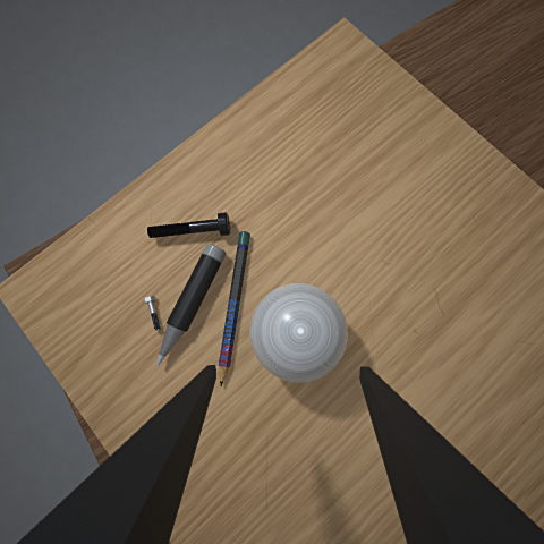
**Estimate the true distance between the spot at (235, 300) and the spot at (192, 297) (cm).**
3 cm.

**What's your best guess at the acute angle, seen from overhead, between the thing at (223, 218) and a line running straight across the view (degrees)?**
6 deg.

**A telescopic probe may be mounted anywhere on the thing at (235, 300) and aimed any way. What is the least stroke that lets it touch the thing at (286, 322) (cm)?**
2 cm.

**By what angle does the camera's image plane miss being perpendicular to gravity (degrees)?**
12 deg.

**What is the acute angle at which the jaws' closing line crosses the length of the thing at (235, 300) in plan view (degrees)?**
83 deg.

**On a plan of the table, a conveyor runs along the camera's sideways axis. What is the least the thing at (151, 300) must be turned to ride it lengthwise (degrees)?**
71 deg.

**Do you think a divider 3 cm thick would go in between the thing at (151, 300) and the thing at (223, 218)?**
Yes.

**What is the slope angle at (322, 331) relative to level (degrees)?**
24 deg.

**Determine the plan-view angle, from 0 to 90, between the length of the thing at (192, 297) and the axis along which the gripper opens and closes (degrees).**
66 deg.

